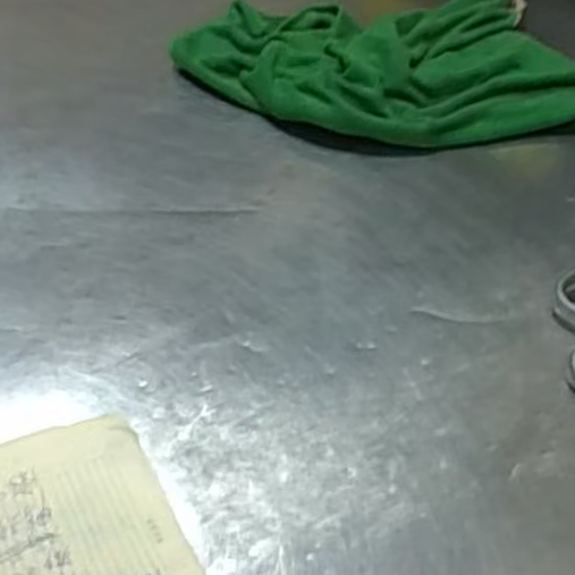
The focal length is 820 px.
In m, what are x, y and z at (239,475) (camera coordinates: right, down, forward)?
(-0.020, 0.077, 0.336)

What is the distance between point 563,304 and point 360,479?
148 millimetres

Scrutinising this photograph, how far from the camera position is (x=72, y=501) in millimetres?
312

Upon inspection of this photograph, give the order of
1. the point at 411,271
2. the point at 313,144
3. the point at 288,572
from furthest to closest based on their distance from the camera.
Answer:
1. the point at 313,144
2. the point at 411,271
3. the point at 288,572

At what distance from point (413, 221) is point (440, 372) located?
0.358 ft

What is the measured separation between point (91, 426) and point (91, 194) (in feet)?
0.534

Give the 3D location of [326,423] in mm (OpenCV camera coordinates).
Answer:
(17, 60, 358)

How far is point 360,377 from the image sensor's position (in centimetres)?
38.0

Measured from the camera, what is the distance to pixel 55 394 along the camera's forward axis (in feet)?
1.186

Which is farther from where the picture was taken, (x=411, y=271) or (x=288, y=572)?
(x=411, y=271)

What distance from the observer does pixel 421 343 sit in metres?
0.397

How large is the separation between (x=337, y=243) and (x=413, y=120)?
11.5cm

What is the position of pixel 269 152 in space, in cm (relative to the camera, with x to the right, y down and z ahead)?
(-1.1, -8.1, 49.8)

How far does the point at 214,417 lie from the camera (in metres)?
0.356

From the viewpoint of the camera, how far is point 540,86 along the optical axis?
0.558 meters

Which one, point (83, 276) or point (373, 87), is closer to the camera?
point (83, 276)

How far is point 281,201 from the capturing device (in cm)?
47.4

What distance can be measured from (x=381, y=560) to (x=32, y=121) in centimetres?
33.9

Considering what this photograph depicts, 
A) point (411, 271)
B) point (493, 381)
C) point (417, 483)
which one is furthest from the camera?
point (411, 271)

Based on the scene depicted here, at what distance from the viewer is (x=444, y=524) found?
1.067 feet

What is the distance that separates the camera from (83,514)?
12.14 inches

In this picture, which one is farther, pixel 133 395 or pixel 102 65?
pixel 102 65

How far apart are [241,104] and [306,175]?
0.247ft
